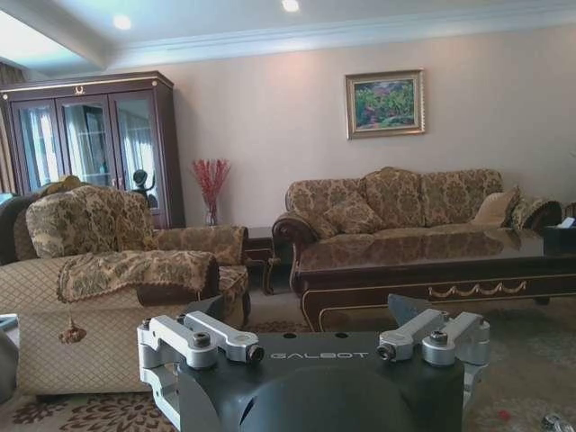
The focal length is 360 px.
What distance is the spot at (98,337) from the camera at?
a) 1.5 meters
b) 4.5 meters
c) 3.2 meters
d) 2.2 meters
a)
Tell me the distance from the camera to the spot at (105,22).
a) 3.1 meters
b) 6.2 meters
a)
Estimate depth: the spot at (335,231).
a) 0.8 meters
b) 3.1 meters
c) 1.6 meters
b)
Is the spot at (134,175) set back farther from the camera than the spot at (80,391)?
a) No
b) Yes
b)
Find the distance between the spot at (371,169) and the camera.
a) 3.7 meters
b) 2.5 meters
a)
